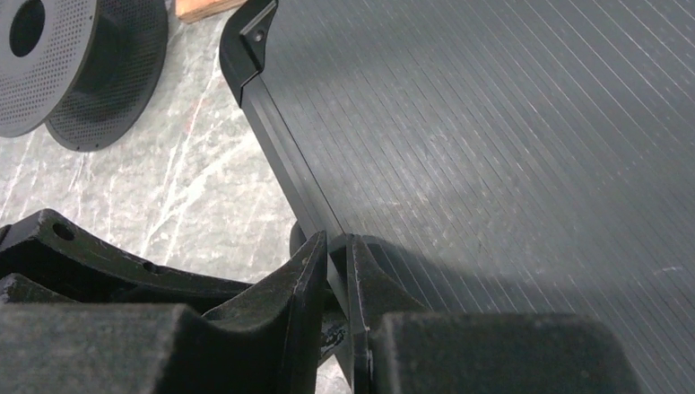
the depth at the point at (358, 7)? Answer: About 15.2 cm.
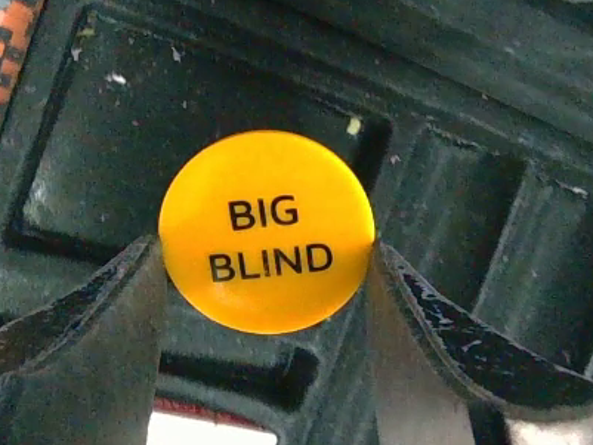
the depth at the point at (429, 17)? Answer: About 14.6 cm.
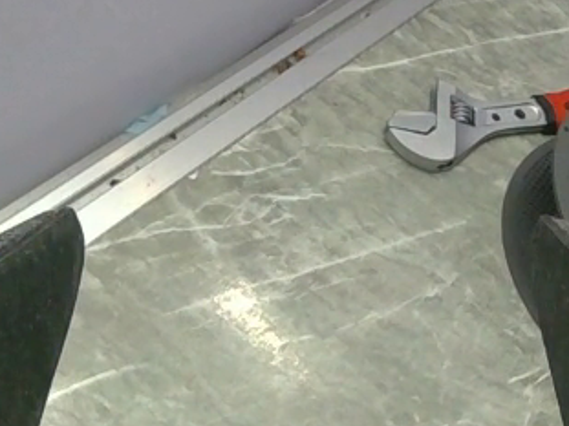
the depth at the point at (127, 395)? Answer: About 40.0 cm.
